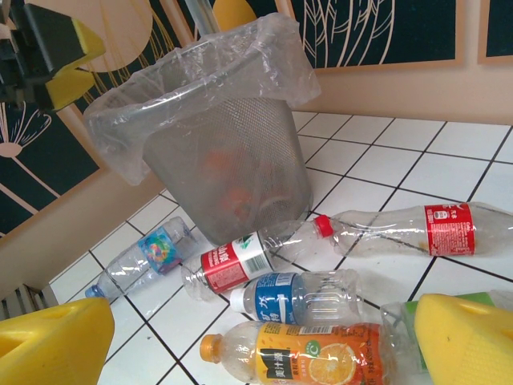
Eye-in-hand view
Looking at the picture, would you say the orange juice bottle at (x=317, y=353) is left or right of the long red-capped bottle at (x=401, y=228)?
left

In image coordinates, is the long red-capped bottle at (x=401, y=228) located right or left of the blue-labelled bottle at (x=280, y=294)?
right

